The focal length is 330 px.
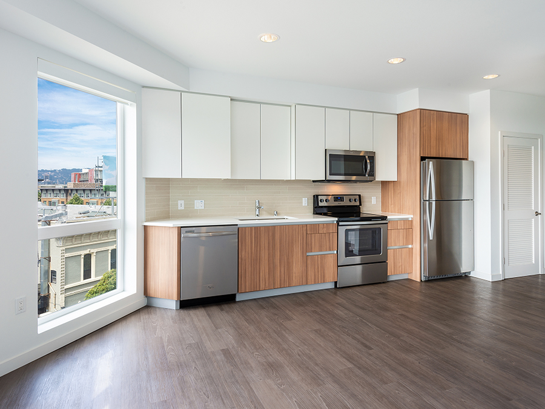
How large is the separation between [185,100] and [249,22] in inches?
50.4

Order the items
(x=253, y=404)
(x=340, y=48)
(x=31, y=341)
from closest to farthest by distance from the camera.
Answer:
(x=253, y=404) → (x=31, y=341) → (x=340, y=48)

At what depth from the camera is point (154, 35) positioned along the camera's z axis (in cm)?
281

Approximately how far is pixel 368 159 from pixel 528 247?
8.72ft

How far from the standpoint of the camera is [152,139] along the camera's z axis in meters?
3.46

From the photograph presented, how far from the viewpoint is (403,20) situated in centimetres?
257

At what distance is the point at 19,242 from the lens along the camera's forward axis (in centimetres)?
226

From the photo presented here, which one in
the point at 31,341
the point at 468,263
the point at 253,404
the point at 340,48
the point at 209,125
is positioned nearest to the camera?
the point at 253,404

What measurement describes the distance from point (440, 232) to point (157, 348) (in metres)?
3.79

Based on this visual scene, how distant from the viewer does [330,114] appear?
431 cm

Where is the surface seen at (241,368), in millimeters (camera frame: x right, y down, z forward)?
(-212, 1128, 2264)

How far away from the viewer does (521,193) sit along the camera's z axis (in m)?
4.65

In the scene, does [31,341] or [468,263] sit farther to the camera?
[468,263]

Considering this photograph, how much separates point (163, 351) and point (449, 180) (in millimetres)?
4047

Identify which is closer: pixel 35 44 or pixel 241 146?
pixel 35 44

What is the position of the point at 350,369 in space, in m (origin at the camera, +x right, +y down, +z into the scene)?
(0.53, 1.13, 2.24)

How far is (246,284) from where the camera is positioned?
3.62 metres

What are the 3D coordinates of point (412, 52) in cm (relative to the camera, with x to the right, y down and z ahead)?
(135, -146, 318)

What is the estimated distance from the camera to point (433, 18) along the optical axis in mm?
2538

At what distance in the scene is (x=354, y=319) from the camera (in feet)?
10.3

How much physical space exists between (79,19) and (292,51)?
1785 millimetres

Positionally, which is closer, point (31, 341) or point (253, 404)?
point (253, 404)

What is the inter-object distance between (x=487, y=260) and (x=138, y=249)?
14.7 ft
